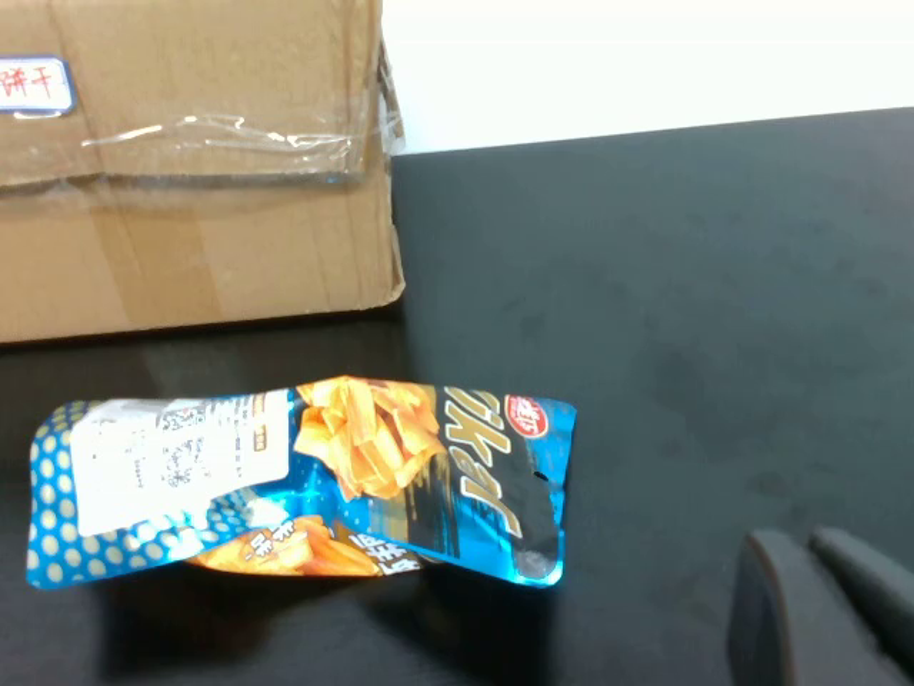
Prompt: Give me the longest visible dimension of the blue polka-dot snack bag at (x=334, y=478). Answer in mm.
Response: ~216 millimetres.

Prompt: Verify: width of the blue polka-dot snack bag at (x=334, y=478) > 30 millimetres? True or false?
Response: True.

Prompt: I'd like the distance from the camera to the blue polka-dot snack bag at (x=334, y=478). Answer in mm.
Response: ~354 millimetres.

